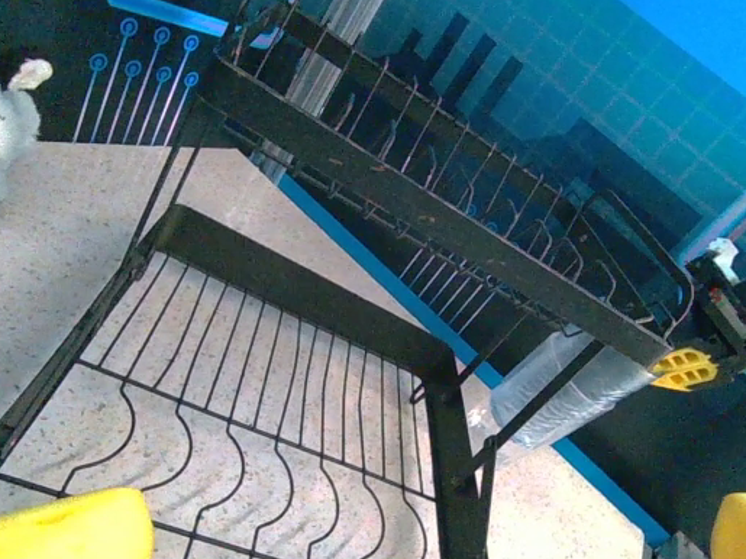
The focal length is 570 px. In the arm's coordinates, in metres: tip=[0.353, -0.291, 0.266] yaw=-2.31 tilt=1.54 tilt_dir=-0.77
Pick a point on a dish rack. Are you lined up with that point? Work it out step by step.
Dish rack: pixel (284, 422)
Spot straight below the gripper: below the picture
Gap right in the picture ≈ 0.025 m
Gap up in the picture ≈ 0.280 m
Picture right, in the arm's axes = (cos(yaw), sin(yaw)) = (cos(-2.31), sin(-2.31)) = (-0.674, -0.739)
Picture up, in the arm's axes = (-sin(yaw), cos(yaw)) = (0.739, -0.674)
Move = gap right · picture right + gap up · picture up = 0.025 · (-0.674, -0.739) + 0.280 · (0.739, -0.674) = (0.190, -0.207) m
Target = tip + move = (0.353, -0.291) + (0.190, -0.207) = (0.543, -0.498) m
Distance to move = √(0.190² + (-0.207)²) = 0.281 m
Lined up (within 0.02 m)? 0.281 ≥ 0.02, so no
